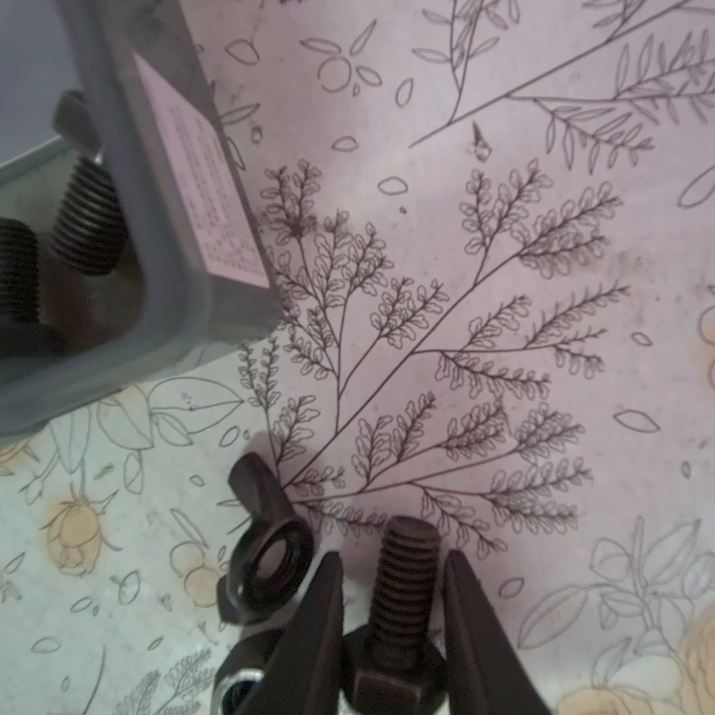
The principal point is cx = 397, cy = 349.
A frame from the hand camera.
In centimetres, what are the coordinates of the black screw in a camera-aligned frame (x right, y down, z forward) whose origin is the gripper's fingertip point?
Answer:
0.2, 0.3, -0.6
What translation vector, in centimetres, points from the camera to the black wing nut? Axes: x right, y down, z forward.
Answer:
-2.9, 4.4, 9.0
